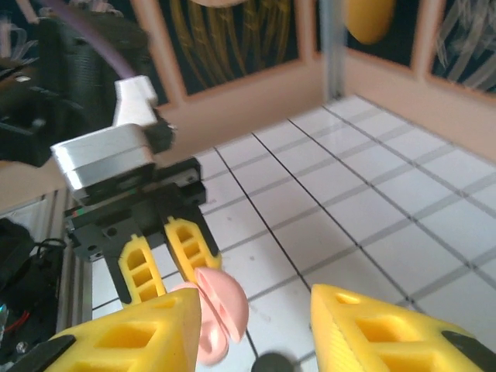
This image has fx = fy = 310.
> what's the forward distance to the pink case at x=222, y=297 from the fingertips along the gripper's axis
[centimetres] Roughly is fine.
5 centimetres.
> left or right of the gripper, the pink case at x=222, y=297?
Left.
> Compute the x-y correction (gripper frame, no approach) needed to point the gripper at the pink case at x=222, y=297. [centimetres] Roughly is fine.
Left: 2 centimetres, down: 6 centimetres.
